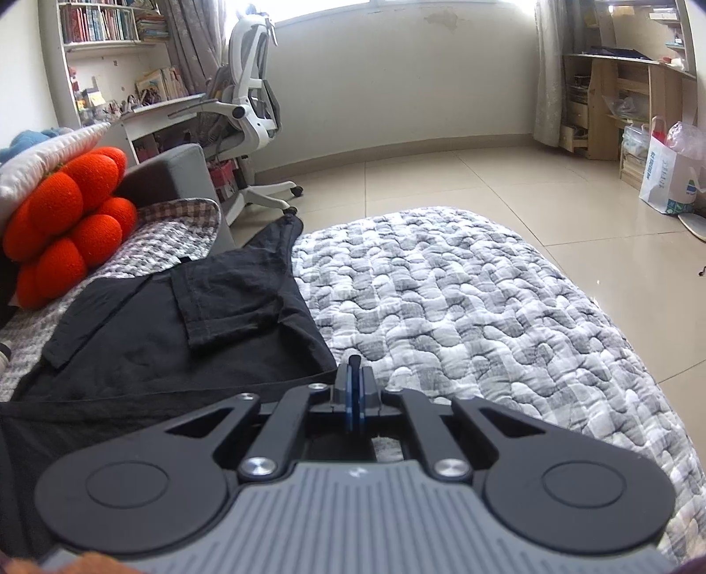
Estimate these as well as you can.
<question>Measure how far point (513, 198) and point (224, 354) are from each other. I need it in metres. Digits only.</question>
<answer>1.41</answer>
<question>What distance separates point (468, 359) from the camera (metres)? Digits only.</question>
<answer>0.18</answer>
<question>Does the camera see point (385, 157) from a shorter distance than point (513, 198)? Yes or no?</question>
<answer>No</answer>
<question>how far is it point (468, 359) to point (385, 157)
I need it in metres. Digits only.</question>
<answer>2.11</answer>
